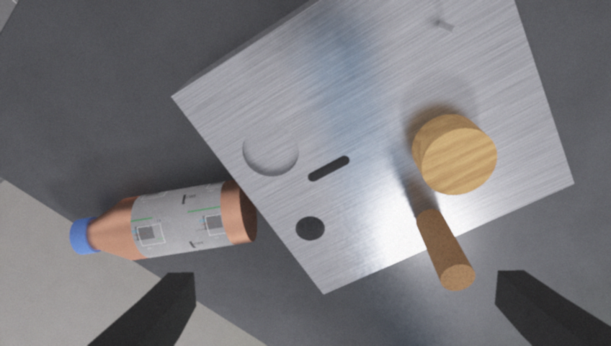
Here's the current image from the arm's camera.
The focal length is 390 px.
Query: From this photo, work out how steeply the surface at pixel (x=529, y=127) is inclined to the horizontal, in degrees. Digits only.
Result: 0
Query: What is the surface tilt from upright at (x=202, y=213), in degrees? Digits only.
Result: 52
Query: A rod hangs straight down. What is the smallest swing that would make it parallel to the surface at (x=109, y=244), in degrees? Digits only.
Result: 65
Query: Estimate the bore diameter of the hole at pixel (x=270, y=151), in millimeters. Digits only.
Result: 39
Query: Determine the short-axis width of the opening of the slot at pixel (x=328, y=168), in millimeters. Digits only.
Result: 8
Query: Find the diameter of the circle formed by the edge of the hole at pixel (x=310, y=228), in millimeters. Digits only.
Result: 22
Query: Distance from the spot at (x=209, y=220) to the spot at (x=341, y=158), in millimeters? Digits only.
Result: 109
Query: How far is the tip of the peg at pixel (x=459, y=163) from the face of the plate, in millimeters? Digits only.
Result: 26
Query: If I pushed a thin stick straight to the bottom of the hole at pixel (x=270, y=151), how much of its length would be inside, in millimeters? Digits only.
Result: 5
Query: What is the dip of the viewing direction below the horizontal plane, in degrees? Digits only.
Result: 63
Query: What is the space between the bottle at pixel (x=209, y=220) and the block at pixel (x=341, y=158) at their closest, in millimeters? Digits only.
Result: 9
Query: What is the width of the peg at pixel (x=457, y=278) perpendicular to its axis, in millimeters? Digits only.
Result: 21
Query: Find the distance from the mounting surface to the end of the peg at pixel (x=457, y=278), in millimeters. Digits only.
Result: 61
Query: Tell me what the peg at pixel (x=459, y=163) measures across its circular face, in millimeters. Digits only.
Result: 46
